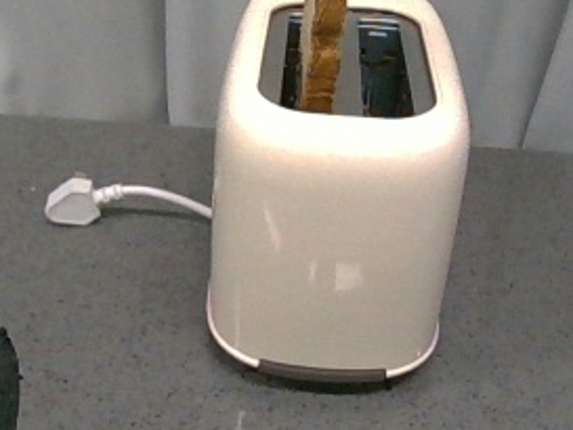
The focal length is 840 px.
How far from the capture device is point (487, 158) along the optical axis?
710 mm

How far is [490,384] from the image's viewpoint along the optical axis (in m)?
0.488

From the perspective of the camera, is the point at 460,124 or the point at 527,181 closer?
the point at 460,124

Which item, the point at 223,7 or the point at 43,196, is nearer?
the point at 43,196

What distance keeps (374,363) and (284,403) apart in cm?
5.5

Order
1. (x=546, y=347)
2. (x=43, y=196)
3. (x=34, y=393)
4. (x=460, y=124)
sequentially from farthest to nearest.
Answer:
(x=43, y=196)
(x=546, y=347)
(x=34, y=393)
(x=460, y=124)

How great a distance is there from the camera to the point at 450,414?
468 mm

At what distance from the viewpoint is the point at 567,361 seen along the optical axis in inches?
20.01

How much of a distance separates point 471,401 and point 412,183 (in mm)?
150

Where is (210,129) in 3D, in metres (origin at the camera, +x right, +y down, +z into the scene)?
(-0.065, -0.074, 0.726)

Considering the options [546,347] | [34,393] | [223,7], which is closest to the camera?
[34,393]

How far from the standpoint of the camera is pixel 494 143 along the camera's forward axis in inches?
28.59

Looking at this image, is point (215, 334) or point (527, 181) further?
point (527, 181)

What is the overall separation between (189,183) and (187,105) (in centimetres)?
10.3

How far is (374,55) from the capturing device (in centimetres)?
51.2

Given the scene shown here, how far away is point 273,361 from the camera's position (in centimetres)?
46.3

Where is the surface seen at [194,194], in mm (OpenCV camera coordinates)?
(-70, -16, 638)

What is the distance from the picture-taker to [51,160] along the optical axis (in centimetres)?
67.1

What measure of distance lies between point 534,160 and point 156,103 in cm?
32.9

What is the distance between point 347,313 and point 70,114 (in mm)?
402

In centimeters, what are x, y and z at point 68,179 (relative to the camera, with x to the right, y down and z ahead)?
(-16.9, -2.8, 64.8)

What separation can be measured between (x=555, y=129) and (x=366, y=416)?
355 millimetres

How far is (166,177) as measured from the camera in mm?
657
